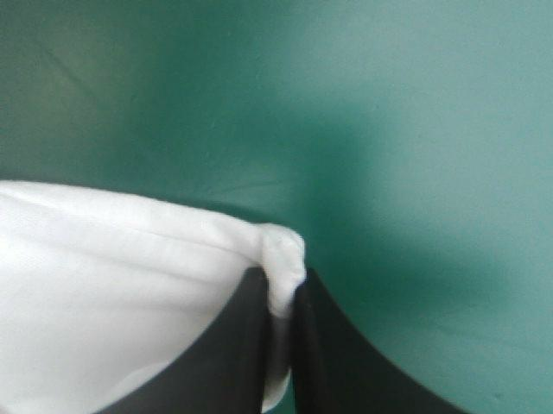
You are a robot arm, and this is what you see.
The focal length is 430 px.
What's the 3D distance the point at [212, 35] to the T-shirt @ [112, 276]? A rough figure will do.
74 millimetres
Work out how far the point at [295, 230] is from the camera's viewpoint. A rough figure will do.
119 millimetres
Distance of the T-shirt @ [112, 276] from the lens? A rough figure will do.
124 millimetres
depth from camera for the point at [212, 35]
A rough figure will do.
115 millimetres
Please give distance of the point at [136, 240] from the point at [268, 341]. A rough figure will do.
47 millimetres
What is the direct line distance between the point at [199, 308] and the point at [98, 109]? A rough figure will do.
63 millimetres
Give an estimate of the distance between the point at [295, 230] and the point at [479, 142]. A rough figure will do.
53 millimetres
